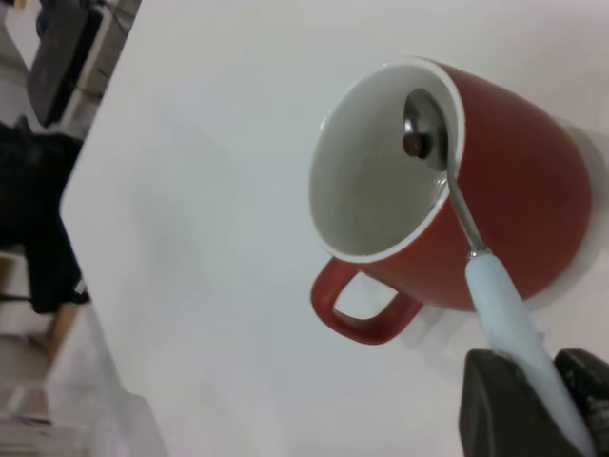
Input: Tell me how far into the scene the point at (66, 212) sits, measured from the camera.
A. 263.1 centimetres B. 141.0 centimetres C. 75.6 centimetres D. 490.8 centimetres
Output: C.
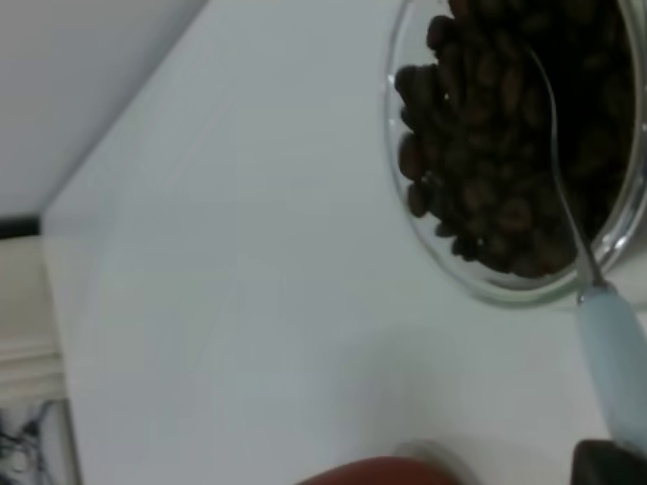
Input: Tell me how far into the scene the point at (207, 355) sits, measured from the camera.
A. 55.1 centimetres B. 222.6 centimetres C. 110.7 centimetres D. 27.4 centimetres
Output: A.
